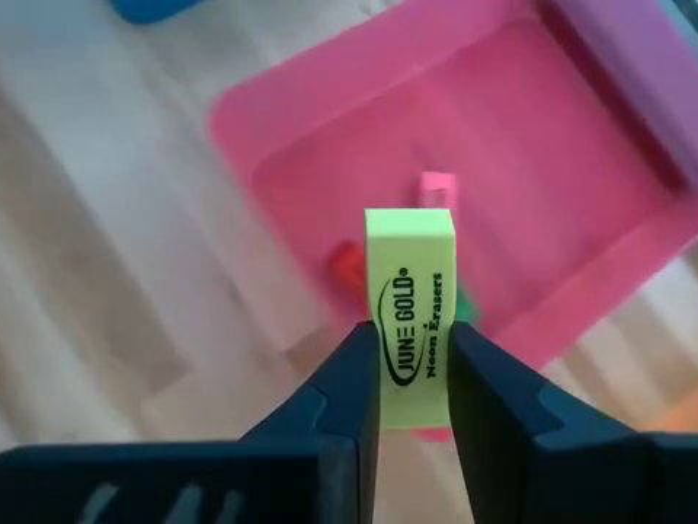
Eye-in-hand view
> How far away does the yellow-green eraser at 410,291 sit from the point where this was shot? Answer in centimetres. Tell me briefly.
I'd say 10 centimetres.
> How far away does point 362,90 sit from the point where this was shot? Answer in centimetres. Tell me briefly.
I'd say 29 centimetres.
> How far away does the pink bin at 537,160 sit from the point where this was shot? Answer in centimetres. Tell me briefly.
I'd say 30 centimetres.
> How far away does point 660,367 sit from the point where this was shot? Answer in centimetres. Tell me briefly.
I'd say 29 centimetres.
